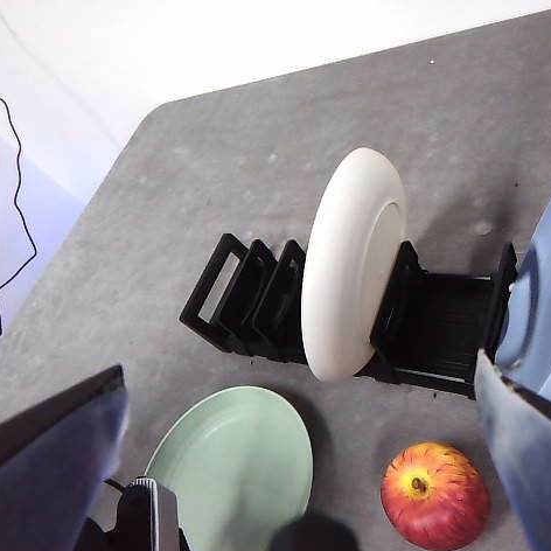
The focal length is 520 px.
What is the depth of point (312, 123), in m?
0.800
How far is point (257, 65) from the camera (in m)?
0.931
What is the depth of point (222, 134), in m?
0.918
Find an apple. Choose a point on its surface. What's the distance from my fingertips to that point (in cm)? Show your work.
Where the fingertips would meet: at (305, 380), depth ≈ 13.4 cm
Apple: at (434, 496), depth ≈ 36.1 cm
Forward = object depth - fingertip depth = 36.1 - 13.4 = 22.7 cm
Right of the fingertips ≈ 8.8 cm
Down from the fingertips ≈ 12.3 cm
Total distance = sqrt(forward^2 + right^2 + down^2) = sqrt(22.7^2 + 8.8^2 + 12.3^2) = 27.3 cm
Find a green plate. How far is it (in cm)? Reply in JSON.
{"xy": [232, 466], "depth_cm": 52.9}
